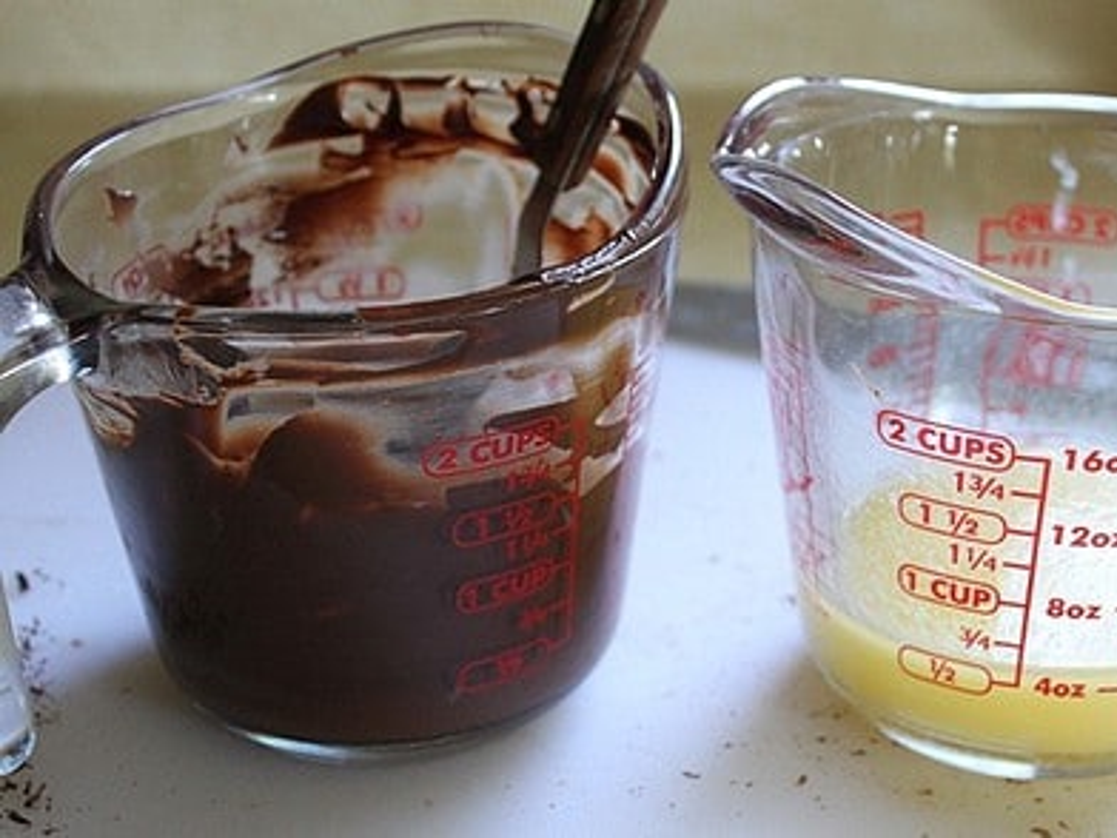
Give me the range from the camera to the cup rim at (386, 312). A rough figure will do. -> 54 centimeters.
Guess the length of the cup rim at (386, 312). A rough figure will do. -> 12 centimeters.
